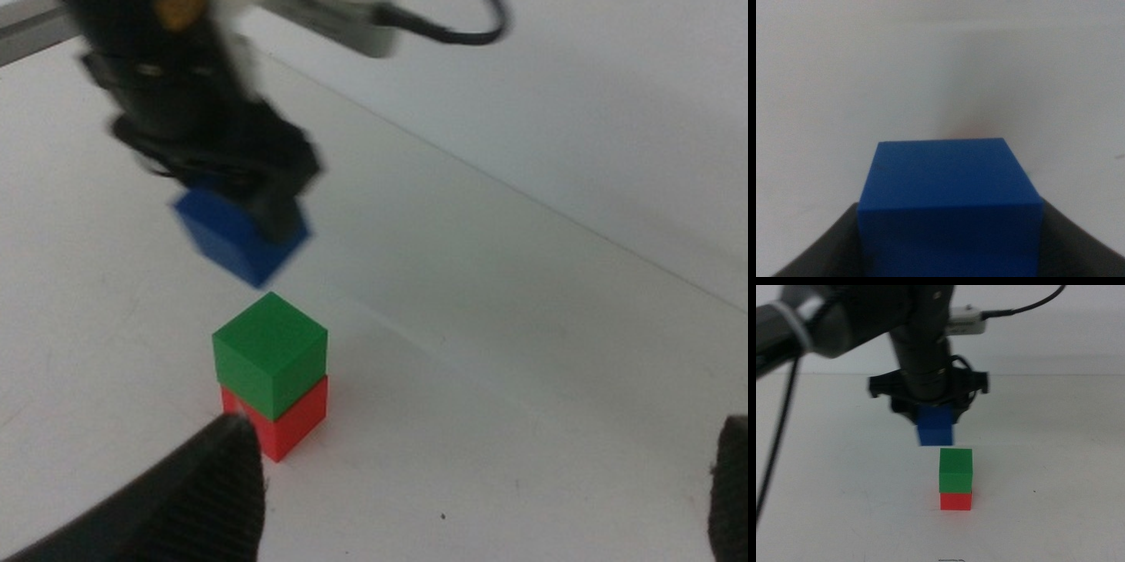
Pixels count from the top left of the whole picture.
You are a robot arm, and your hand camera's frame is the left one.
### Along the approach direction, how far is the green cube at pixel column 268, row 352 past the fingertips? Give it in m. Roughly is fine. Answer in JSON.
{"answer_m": 0.31}

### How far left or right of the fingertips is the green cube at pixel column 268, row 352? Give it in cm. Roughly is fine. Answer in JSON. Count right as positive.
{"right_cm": -12}

